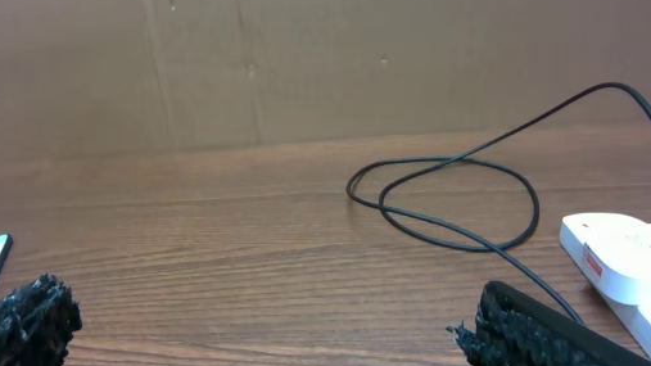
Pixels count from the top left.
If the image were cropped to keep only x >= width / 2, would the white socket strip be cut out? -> No
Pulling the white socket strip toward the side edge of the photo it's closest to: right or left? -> Right
